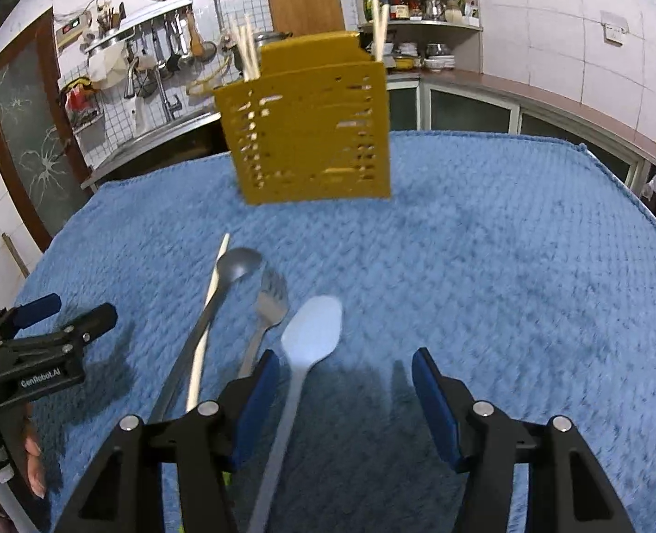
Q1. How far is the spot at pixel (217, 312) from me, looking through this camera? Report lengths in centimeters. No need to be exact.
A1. Roughly 18 cm.

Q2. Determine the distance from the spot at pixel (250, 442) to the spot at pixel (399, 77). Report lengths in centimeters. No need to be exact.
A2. Roughly 136 cm.

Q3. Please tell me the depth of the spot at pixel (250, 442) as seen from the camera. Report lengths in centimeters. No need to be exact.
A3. Roughly 7 cm.

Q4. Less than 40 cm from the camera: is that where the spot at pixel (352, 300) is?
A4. Yes.

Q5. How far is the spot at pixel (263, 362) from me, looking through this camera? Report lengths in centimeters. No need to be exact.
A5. Roughly 10 cm.

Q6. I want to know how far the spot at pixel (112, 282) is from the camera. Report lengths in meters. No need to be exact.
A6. Roughly 0.23 m.

